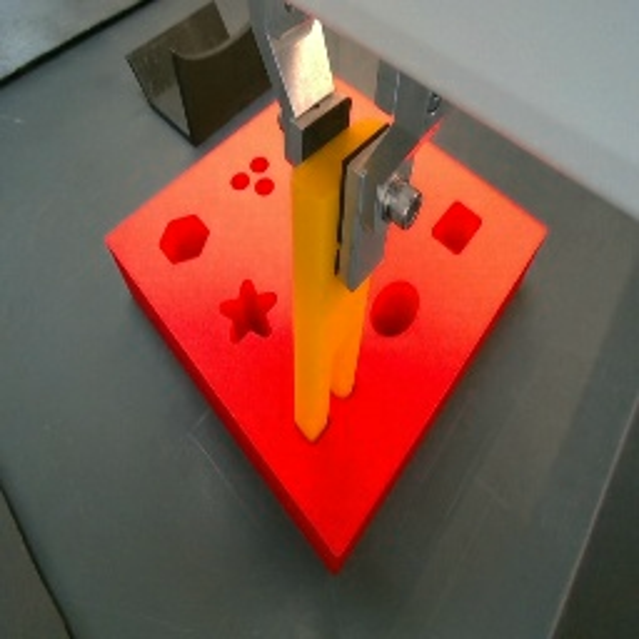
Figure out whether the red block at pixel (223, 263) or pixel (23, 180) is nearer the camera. red block at pixel (223, 263)
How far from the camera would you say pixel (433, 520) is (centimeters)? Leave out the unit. 24.0
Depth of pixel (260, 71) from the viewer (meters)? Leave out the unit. 0.418
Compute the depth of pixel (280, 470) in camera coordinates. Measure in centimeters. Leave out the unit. 20.6
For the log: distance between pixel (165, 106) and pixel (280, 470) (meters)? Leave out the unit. 0.347
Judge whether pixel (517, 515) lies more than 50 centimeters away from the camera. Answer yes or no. no
